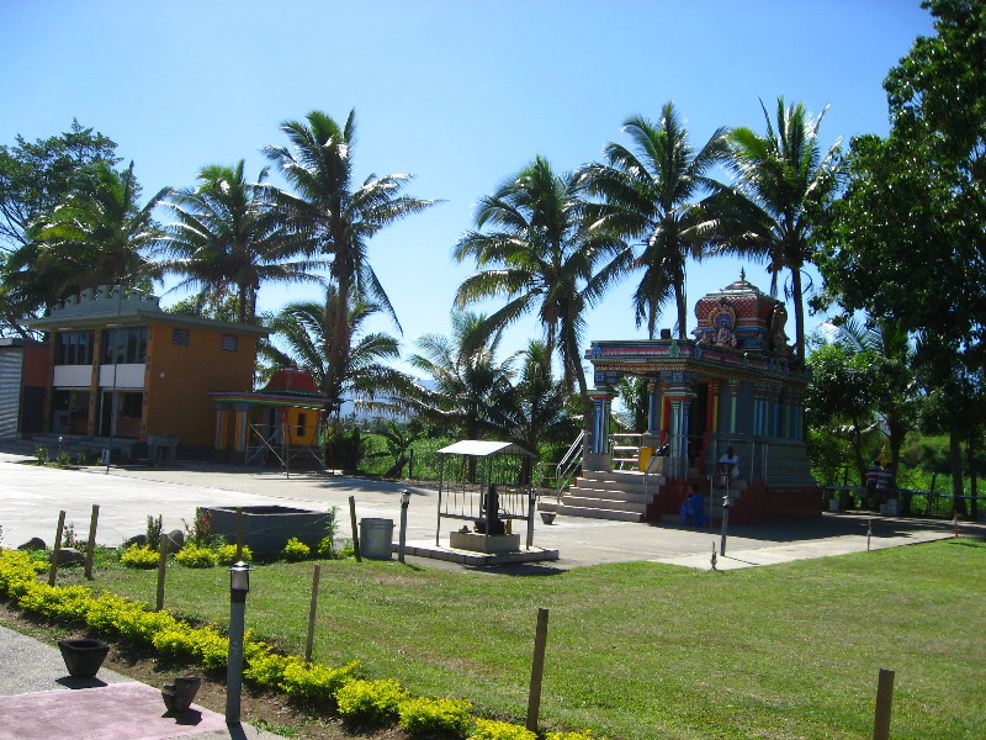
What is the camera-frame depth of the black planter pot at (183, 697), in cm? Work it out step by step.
Opposite edges: (161, 690), (198, 689)
Real size across the view ≈ 25.7 cm
Apparent size = √((198 - 161)² + (690 - 689)²) = 37 px
Focal length ≈ 970 px
Depth = focal length · real size / apparent size = 970 · 25.7 / 37 = 673.8 cm
